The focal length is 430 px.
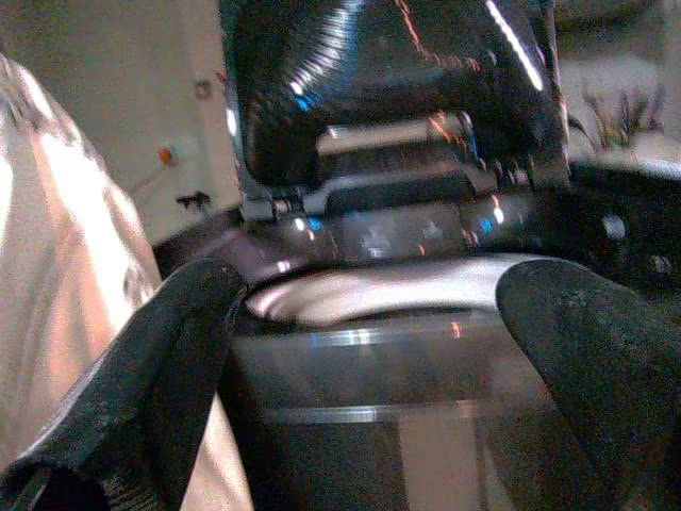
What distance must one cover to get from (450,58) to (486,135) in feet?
0.373

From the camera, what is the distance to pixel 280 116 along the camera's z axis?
619 mm

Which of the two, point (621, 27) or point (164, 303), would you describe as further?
point (621, 27)

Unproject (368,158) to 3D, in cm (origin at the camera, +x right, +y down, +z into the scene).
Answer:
(4.2, -13.5, 62.5)

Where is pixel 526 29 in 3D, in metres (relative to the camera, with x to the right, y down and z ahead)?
(0.245, -0.292, 0.563)

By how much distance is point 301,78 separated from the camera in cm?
60.1

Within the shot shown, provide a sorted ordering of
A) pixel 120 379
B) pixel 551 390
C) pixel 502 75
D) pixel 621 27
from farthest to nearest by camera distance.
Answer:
pixel 621 27, pixel 502 75, pixel 551 390, pixel 120 379

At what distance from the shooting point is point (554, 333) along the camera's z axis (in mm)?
81

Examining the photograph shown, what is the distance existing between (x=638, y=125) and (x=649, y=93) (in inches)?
3.19

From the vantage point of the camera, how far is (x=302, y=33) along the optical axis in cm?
59.5

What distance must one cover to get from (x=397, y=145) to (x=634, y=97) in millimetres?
895

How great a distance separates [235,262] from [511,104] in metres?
0.425

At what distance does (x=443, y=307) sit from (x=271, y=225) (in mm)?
291

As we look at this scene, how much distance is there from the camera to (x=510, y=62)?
56.2 centimetres

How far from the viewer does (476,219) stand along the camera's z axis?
2.011ft

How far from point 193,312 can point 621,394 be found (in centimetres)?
7.2

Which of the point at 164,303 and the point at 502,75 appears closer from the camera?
the point at 164,303

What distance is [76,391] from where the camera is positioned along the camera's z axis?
6.1 cm

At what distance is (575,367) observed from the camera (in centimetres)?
7.7

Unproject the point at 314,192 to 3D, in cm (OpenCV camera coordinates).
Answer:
(-3.8, -8.9, 64.8)

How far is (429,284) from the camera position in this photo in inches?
25.66

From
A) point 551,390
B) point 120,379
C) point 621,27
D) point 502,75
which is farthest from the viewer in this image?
point 621,27
